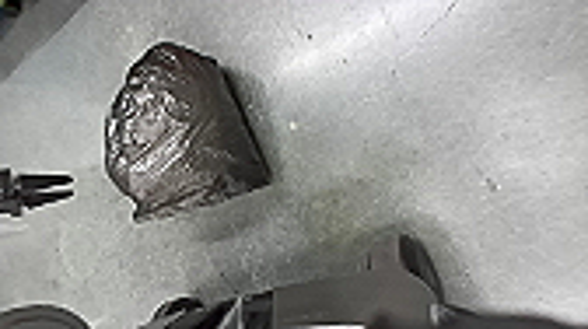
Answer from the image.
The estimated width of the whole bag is 0.266m.
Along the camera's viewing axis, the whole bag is 0.562m out.
